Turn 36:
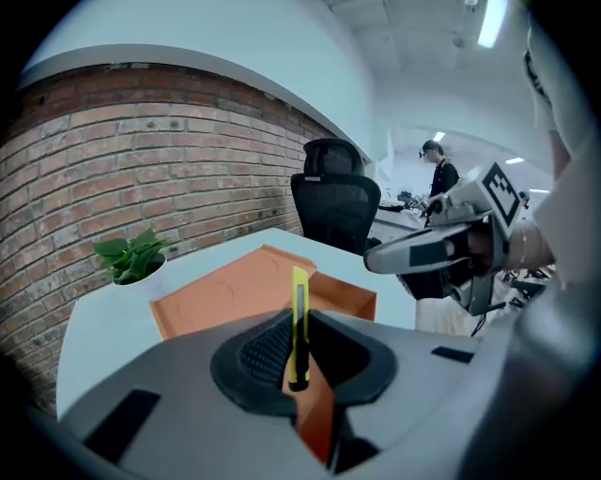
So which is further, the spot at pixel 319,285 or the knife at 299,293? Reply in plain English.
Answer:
In this photo, of the spot at pixel 319,285 and the knife at 299,293, the more distant one is the spot at pixel 319,285.
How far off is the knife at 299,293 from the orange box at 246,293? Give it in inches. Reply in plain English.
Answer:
The real-world distance between the orange box at 246,293 and the knife at 299,293 is approximately 4.6 inches.
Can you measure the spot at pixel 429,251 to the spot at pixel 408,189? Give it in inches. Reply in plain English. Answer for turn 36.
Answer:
The segment joining the spot at pixel 429,251 and the spot at pixel 408,189 has a length of 209.0 inches.
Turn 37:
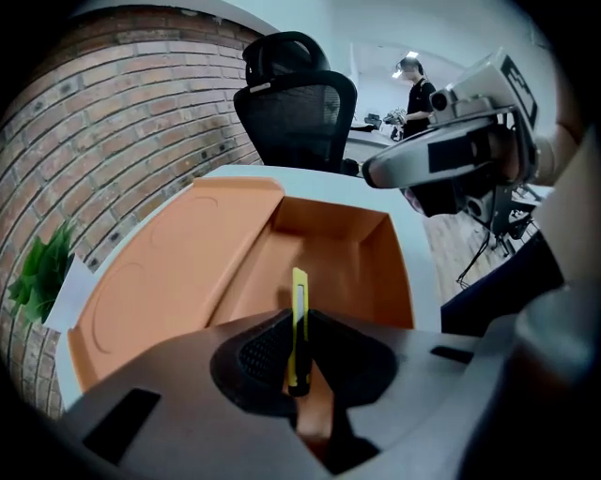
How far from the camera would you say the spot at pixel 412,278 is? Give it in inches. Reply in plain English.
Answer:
The camera is separated from the spot at pixel 412,278 by 5.9 inches.
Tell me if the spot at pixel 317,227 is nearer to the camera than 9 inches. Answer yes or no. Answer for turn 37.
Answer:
yes
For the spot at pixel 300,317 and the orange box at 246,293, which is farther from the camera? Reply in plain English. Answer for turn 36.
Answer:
Of the spot at pixel 300,317 and the orange box at 246,293, the one farther from the camera is the orange box at 246,293.
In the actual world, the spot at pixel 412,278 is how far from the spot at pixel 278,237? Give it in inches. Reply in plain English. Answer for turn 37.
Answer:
Straight-line distance, the spot at pixel 412,278 to the spot at pixel 278,237: 7.3 inches.
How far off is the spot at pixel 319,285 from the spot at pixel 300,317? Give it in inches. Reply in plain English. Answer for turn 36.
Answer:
The spot at pixel 319,285 lies at a distance from the spot at pixel 300,317 of about 6.9 inches.
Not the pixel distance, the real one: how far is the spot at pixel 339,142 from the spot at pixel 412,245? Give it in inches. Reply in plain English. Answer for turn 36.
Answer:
The 3D distance between the spot at pixel 339,142 and the spot at pixel 412,245 comes to 21.0 inches.
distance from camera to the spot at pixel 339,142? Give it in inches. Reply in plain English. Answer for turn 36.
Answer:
The depth at the spot at pixel 339,142 is 18.6 inches.
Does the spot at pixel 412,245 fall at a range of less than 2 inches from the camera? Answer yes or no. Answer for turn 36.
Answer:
no
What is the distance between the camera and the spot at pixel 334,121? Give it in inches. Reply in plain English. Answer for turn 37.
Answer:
The depth of the spot at pixel 334,121 is 13.3 inches.
